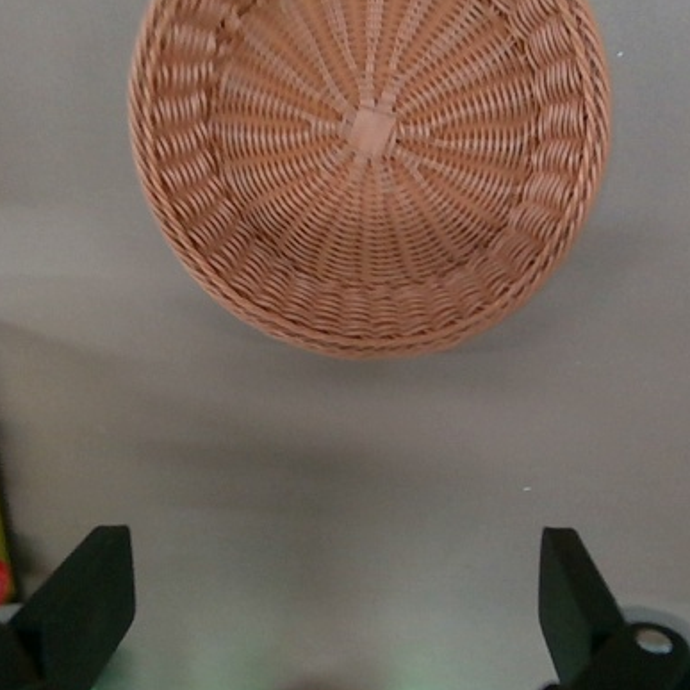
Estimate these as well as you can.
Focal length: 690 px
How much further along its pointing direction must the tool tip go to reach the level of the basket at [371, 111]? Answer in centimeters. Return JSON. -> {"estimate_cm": 32.2}
